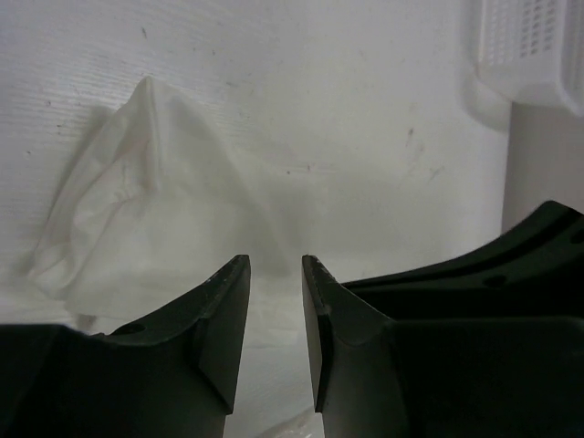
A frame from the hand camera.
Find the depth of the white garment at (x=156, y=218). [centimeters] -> 20.5 cm from the camera.
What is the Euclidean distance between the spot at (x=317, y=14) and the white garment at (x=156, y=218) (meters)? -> About 0.205 m, straight-line.
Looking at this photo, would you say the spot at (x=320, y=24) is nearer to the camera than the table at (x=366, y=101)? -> yes
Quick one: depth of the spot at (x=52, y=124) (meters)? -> Roughly 0.165 m.
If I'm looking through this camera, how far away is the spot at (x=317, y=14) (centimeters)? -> 27.9 cm.
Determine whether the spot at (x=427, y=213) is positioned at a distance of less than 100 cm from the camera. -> yes
